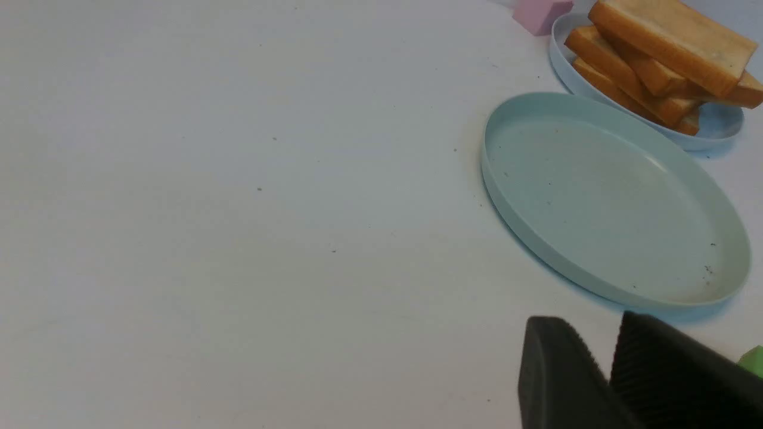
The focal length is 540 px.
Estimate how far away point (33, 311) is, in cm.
20.7
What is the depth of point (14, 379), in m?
0.19
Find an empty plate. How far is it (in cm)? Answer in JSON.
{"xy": [608, 196], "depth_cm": 36.4}
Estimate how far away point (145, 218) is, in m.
0.25
